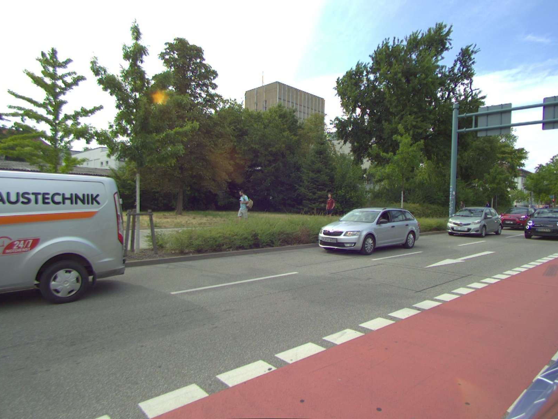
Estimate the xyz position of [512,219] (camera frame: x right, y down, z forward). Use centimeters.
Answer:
(1531, 60, 2304)

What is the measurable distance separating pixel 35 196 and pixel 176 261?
176 inches

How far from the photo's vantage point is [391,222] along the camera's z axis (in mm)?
11748

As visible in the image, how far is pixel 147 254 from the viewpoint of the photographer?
929cm

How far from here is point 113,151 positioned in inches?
340

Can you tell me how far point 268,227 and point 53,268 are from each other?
24.2 feet

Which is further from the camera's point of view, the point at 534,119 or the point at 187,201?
the point at 187,201

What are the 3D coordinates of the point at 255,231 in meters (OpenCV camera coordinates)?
(-0.76, 0.70, 11.37)

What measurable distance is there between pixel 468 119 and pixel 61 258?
117ft

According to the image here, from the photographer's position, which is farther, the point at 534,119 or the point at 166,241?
the point at 534,119

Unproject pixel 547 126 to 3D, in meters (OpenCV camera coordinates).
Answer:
(15.00, -4.43, 19.64)

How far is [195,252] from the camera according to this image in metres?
10.0

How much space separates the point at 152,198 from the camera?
2939cm

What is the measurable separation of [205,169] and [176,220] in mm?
4638

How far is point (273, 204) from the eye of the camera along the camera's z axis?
34.1 meters

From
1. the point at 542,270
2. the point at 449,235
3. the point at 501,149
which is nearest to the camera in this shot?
the point at 542,270

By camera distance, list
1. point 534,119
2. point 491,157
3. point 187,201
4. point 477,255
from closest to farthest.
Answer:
point 477,255 → point 534,119 → point 187,201 → point 491,157

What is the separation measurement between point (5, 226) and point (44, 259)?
68 cm

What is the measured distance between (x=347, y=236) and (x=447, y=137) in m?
27.9

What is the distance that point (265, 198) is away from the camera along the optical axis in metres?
35.3

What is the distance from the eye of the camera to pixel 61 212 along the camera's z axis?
5250 millimetres

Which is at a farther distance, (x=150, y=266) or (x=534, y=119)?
(x=534, y=119)

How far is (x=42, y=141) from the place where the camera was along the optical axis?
15.6m
